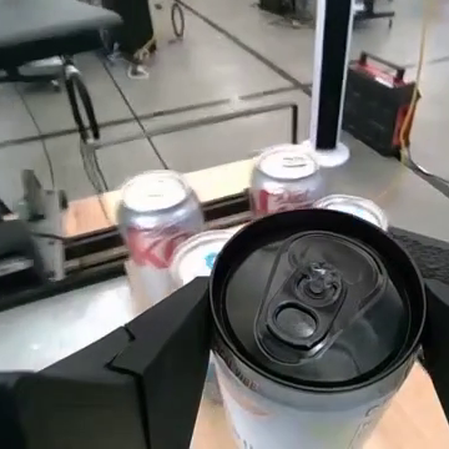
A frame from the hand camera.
If the white can seen at 343,200 were pushed a little toward the right edge of the frame, would it get farther from the centre?
Answer: yes
Which of the white can seen at 343,200 or the black-topped can seen at 318,294 could a straight wire from the camera reach only using the longer length?
Answer: the white can
From the camera's view, does putting your hand on the left side of the white can seen at 343,200 and pushing move the white can seen at 343,200 toward the silver can seen at 161,216?
Answer: no
When painting this scene from back to front, would the silver can seen at 161,216 be painted before the black-topped can seen at 318,294?
Answer: yes
Listing them right to left as the camera sees them, which should I name first, the black-topped can seen at 318,294 or the silver can seen at 161,216?
Answer: the black-topped can
